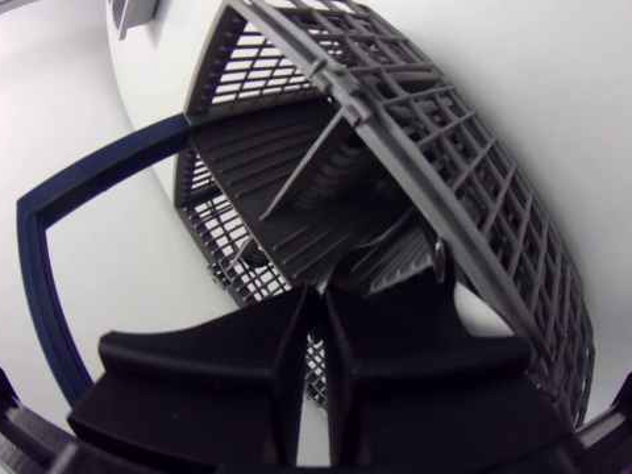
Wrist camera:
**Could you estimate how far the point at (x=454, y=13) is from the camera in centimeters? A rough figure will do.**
Approximately 12 centimeters.

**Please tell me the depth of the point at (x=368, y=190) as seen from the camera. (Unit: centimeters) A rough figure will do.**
Approximately 18 centimeters.

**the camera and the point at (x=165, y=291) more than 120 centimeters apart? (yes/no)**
No.

